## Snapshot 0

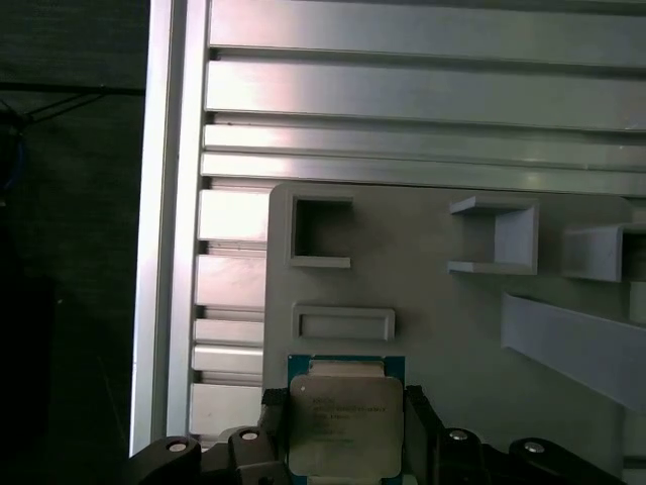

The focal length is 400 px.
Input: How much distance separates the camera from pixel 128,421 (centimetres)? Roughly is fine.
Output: About 110 cm from the camera.
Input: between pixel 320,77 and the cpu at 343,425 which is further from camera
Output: Probably pixel 320,77.
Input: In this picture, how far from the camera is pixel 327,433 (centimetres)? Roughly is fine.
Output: Approximately 15 cm.
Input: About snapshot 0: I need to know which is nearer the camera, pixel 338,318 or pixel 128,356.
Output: The closer one is pixel 338,318.
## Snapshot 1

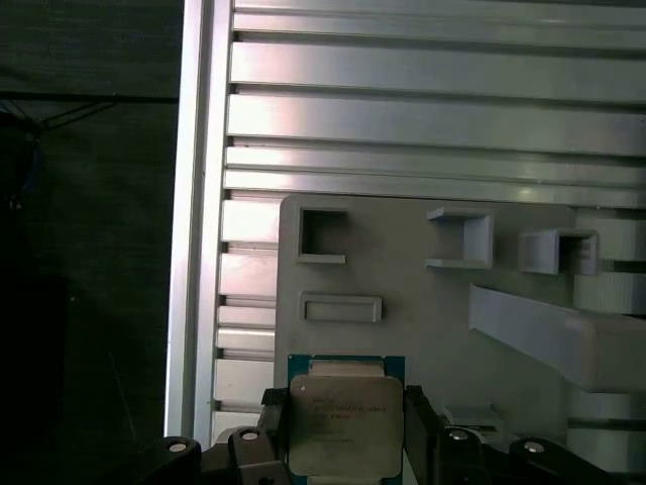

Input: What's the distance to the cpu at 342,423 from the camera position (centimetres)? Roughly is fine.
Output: The depth is 15 cm.
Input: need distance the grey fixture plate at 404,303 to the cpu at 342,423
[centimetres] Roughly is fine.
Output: I get 16 cm.
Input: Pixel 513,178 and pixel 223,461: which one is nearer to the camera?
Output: Should be pixel 223,461.
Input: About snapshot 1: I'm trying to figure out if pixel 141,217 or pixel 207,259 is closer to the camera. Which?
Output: Pixel 207,259 is closer.
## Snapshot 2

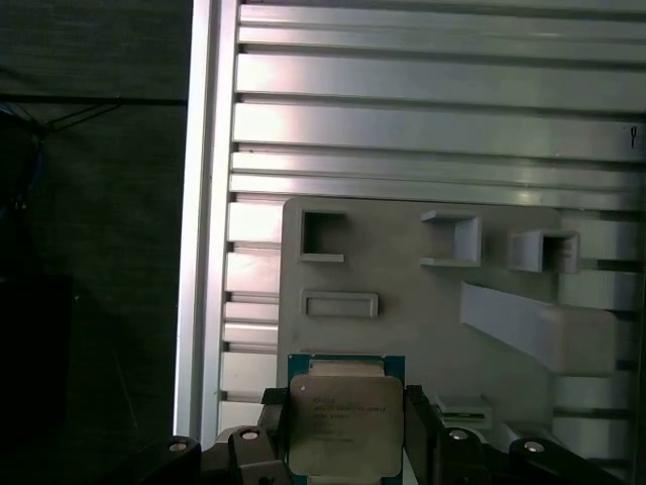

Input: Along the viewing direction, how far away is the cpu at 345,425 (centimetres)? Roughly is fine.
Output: Somewhere near 15 cm.
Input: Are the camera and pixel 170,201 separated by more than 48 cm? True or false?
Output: true
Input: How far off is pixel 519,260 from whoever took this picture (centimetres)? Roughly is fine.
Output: About 30 cm from the camera.
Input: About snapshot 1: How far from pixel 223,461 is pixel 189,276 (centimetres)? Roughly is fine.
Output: I'd say 21 cm.
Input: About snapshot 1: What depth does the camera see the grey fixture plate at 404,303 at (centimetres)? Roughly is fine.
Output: I'd estimate 29 cm.
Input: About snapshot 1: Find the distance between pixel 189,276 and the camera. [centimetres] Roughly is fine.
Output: Somewhere near 30 cm.
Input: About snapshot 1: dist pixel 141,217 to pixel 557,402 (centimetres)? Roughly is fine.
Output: Close to 113 cm.
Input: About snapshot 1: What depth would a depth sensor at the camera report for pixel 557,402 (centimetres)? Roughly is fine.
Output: I'd estimate 29 cm.
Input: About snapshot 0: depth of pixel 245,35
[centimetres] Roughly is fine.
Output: 25 cm, roughly.
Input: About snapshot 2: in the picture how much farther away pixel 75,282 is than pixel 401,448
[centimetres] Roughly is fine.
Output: Roughly 103 cm.
